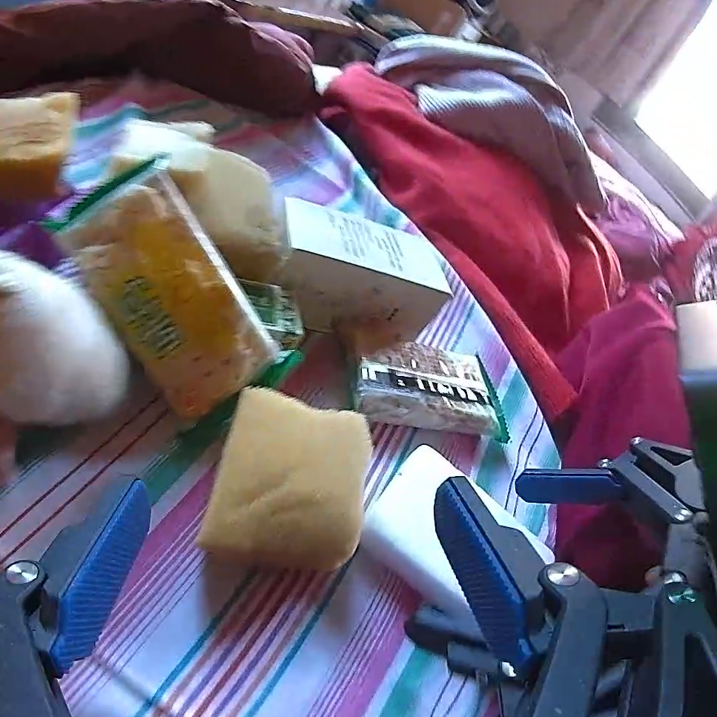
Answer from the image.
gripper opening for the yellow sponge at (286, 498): 5.2 cm
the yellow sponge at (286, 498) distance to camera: 14.6 cm
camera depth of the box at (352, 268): 22.1 cm
